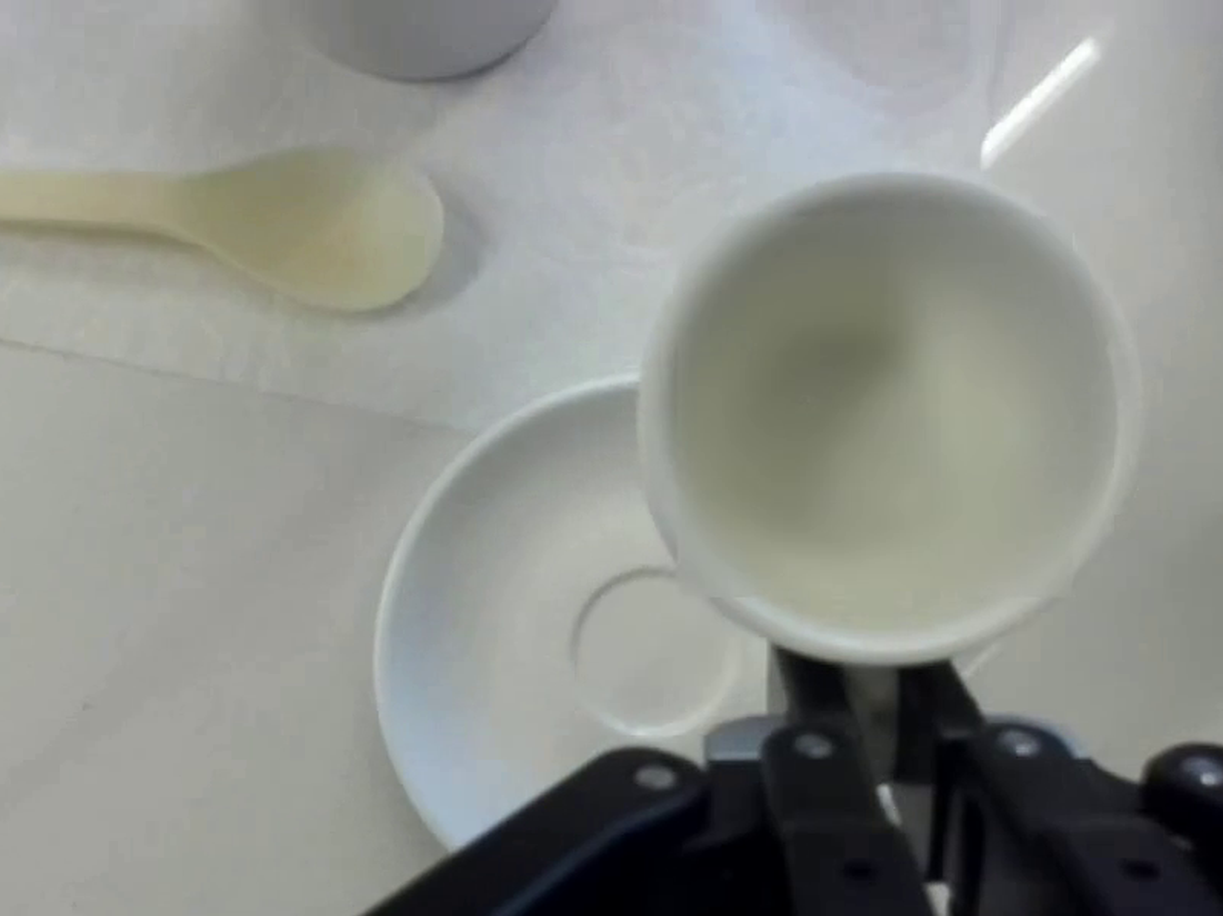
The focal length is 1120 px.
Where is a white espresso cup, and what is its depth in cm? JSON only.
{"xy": [889, 423], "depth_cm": 18.1}
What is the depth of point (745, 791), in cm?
12.8
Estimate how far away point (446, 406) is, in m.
0.258
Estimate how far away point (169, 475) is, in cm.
25.0
